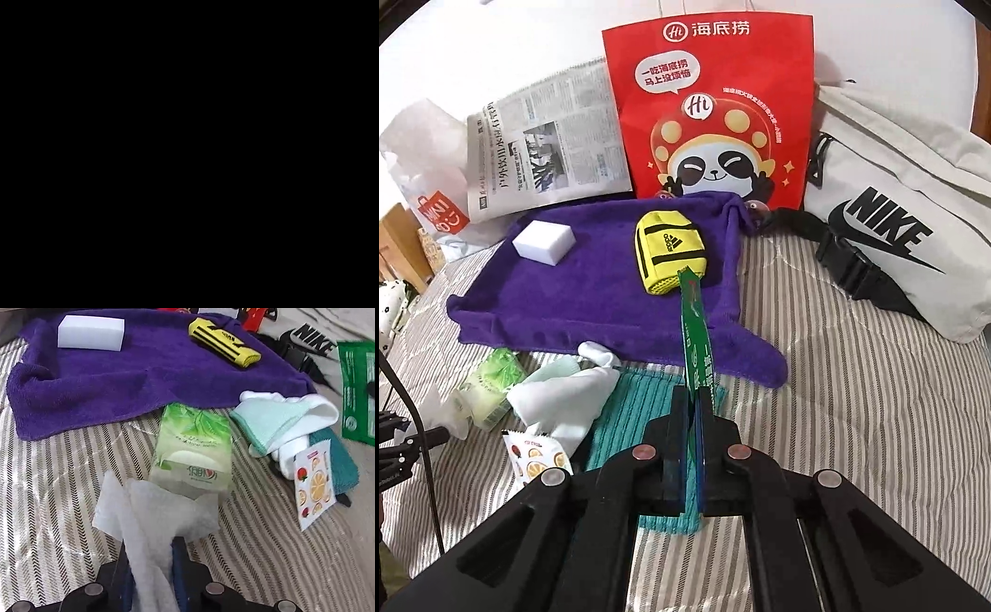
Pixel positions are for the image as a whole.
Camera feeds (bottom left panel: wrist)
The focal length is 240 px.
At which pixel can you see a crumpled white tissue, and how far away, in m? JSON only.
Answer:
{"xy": [152, 524], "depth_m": 0.117}

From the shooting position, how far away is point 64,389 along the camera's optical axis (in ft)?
0.511

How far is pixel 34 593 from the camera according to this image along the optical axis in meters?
0.096

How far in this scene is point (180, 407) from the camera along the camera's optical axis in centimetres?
19.0

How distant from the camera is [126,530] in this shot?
102 mm

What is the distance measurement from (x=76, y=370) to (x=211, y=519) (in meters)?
0.208

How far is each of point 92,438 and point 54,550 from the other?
0.304 feet

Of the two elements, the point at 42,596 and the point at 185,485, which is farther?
the point at 185,485

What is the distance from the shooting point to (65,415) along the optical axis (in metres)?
0.167

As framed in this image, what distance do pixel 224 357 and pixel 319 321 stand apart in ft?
0.927

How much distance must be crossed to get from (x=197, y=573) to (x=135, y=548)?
29 mm

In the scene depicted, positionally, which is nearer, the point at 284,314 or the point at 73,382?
the point at 73,382

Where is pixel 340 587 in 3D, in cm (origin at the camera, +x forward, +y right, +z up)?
(15.1, 13.8, -10.2)

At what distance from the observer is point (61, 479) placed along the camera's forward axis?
5.76 inches

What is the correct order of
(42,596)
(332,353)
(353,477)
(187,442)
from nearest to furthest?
(42,596) → (187,442) → (353,477) → (332,353)

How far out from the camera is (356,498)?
0.754 feet

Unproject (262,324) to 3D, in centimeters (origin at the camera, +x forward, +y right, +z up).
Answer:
(43.7, 17.0, 29.4)

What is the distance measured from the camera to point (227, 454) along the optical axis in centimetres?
16.8
